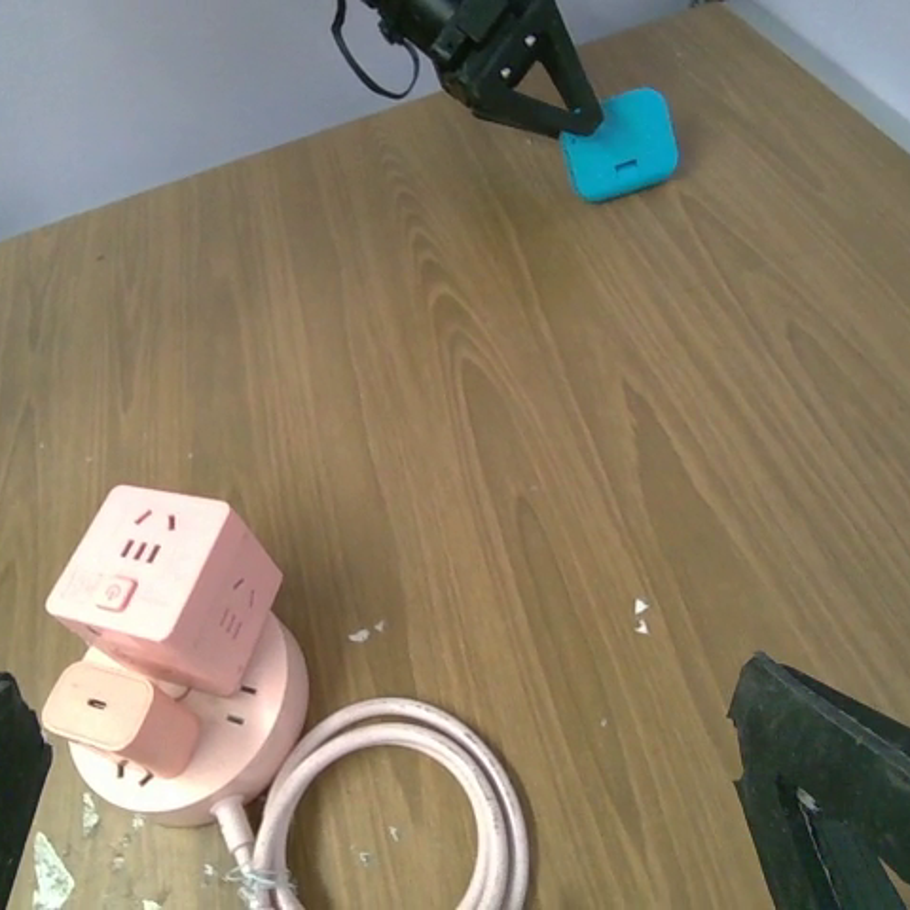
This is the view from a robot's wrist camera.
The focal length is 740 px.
To grasp the pink cube socket @ x=167, y=586, the gripper must open about 0.080 m.
